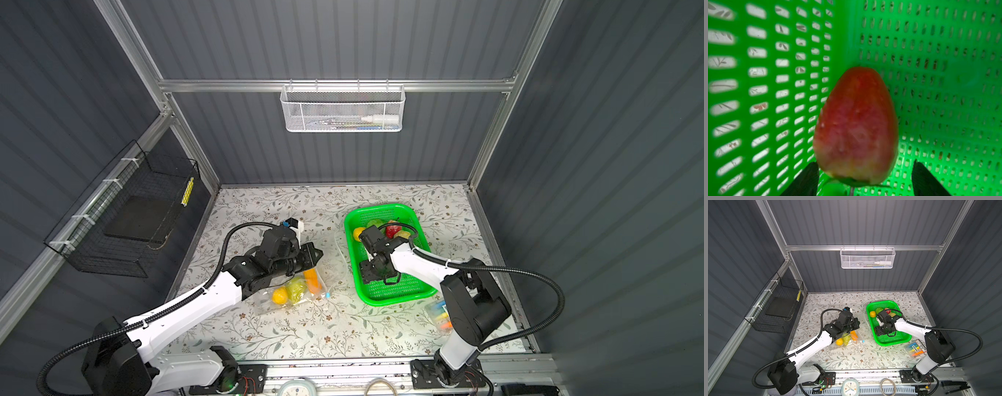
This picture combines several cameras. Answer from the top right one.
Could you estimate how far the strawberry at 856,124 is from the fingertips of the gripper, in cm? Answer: About 3.0 centimetres.
